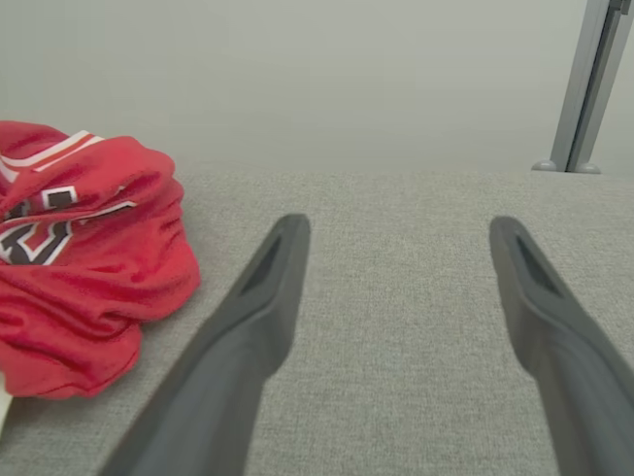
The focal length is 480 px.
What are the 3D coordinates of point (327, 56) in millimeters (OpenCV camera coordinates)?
(14, -257, 672)

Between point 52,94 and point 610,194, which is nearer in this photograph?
point 610,194

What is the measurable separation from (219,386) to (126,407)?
0.188 m

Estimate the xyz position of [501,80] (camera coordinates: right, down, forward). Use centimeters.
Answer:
(26.1, -22.6, 63.8)

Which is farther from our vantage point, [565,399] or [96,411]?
[96,411]

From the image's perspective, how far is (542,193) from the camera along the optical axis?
0.369 metres

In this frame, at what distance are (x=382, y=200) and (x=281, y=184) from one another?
0.285 ft

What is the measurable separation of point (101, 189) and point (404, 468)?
0.188 metres

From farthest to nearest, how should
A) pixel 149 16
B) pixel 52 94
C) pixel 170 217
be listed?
pixel 52 94 → pixel 149 16 → pixel 170 217

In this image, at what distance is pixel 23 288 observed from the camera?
22.7 cm

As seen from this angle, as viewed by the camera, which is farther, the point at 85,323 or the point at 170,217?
the point at 170,217

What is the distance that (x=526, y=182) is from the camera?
0.386 metres

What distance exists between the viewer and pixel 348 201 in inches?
14.63

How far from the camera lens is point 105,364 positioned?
0.757ft

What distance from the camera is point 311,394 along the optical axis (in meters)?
0.231

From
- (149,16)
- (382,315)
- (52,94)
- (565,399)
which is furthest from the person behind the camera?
(52,94)

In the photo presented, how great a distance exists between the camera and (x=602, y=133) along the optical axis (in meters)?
0.651

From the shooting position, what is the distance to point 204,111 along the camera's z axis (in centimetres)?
76.2

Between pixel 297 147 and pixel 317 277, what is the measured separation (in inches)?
19.61

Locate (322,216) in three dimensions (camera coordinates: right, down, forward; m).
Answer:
(0.005, -0.016, 0.354)

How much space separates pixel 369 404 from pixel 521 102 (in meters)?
0.576

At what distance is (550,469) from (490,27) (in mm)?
579

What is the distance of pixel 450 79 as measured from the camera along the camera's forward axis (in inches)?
25.66
